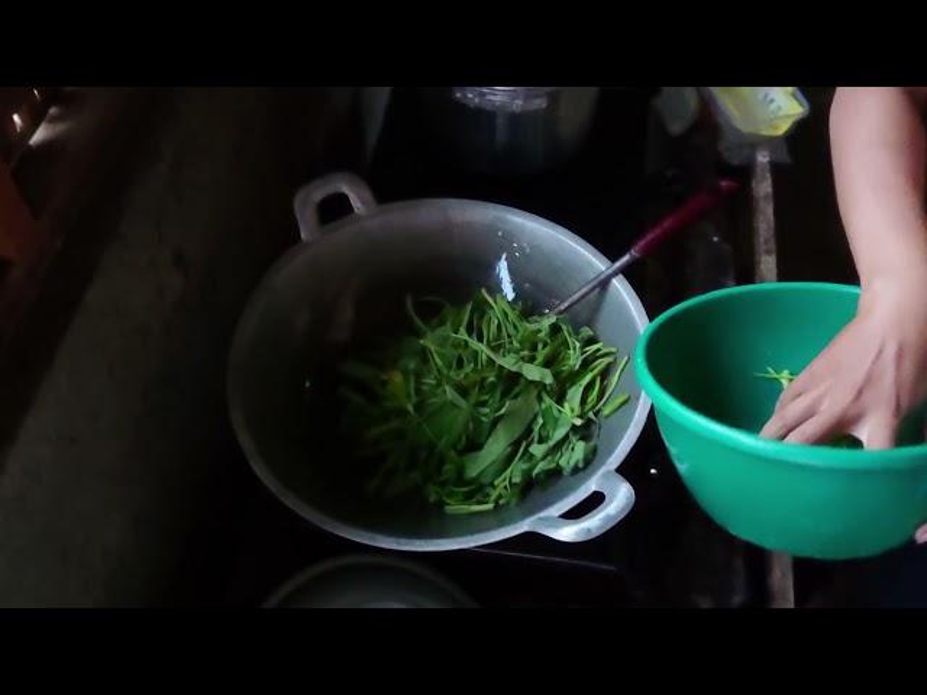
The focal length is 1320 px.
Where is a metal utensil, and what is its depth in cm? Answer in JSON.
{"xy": [655, 238], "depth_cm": 121.2}
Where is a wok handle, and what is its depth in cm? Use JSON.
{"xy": [594, 517], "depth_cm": 103.2}
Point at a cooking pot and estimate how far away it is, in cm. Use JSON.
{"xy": [367, 304], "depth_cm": 127.4}
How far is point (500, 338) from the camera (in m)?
1.24
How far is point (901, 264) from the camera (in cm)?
95.5
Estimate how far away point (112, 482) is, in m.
1.07
